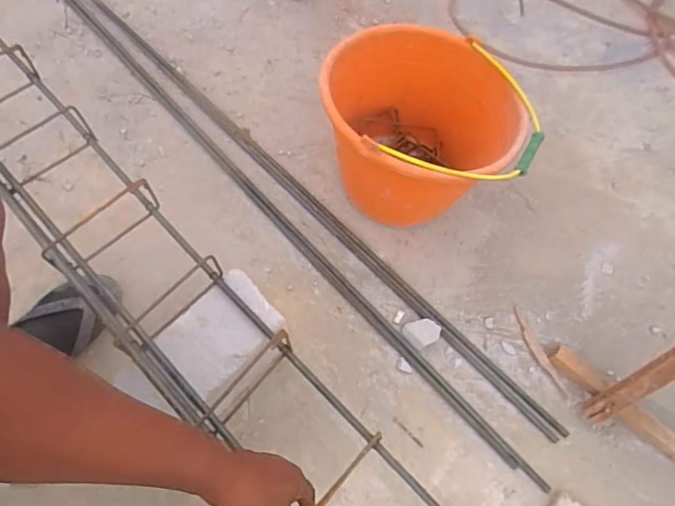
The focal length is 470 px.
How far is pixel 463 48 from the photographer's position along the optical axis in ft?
2.405

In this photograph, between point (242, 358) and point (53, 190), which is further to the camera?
point (53, 190)

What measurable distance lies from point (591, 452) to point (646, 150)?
0.641 meters

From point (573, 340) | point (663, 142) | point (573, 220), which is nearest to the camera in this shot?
point (573, 340)

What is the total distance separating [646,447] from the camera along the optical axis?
0.718m

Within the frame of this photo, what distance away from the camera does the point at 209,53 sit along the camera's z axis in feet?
3.410

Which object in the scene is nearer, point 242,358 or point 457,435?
point 242,358

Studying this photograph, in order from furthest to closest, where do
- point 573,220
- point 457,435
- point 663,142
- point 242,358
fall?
point 663,142 → point 573,220 → point 457,435 → point 242,358

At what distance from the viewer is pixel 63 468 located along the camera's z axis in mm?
326

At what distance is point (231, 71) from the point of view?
1.015m

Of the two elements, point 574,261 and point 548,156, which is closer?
point 574,261

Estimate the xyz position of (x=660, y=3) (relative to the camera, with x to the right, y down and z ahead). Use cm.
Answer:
(80.3, -62.1, 119.3)

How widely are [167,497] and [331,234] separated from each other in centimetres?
47.9

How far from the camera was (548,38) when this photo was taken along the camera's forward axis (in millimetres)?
1122

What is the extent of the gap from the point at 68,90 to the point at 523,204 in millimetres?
956

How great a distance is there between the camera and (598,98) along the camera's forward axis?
104.2 cm

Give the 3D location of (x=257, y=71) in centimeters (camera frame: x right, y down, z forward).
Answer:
(-17.5, -39.5, 102.9)

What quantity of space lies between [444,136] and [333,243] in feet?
0.993

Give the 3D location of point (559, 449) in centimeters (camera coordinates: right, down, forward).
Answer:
(33.4, 29.7, 71.1)

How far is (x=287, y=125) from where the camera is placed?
3.154 feet

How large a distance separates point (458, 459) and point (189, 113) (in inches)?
31.38

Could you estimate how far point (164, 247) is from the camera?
2.523 ft

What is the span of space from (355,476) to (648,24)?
1.234 meters
